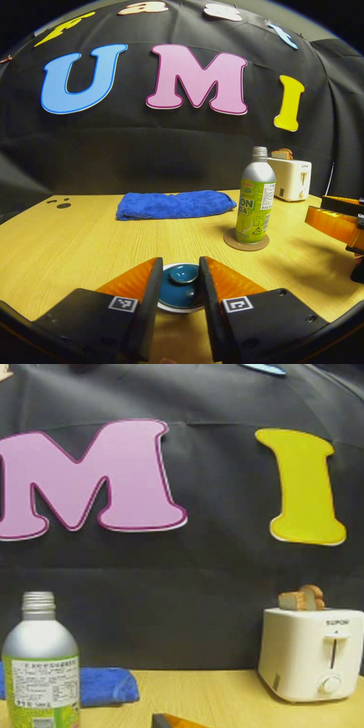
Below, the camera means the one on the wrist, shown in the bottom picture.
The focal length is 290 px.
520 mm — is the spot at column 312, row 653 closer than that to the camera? Yes.
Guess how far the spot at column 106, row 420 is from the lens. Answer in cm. 52 cm.
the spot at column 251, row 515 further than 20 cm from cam Yes.
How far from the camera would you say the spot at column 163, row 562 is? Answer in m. 0.49 m.
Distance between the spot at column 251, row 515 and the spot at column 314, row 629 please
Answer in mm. 259 mm.
